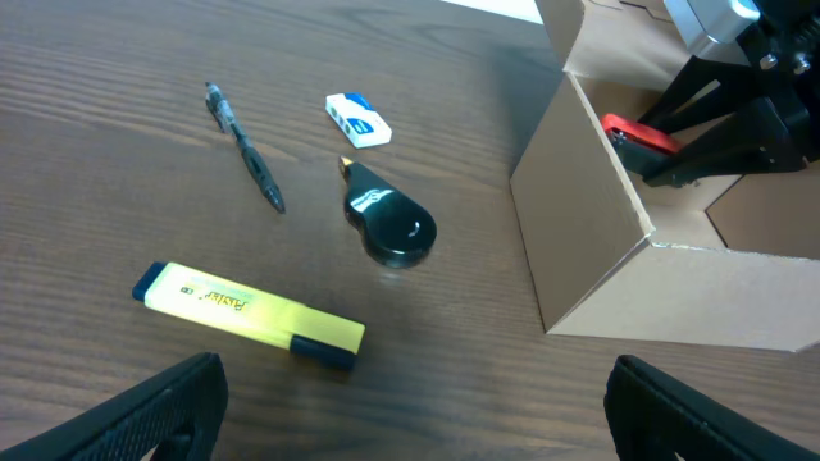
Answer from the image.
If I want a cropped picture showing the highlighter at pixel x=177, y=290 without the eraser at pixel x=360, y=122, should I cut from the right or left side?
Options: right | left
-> right
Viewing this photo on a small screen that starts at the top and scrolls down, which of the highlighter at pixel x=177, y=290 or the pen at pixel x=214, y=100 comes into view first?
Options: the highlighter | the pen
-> the pen
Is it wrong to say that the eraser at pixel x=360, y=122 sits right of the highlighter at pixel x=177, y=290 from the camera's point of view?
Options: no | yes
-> no
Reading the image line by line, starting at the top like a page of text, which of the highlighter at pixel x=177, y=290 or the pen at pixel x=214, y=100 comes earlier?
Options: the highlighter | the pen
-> the pen
